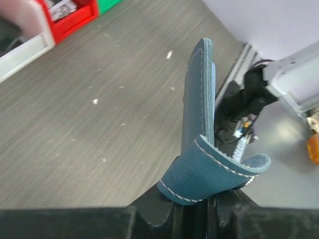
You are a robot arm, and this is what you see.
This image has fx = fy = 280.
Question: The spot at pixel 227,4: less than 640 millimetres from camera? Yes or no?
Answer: no

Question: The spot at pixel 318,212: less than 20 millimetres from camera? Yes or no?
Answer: no

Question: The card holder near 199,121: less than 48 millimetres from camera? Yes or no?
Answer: no

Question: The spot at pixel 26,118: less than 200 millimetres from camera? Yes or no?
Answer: no

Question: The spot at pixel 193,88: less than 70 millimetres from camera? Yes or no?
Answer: no

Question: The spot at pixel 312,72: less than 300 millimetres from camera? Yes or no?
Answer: no

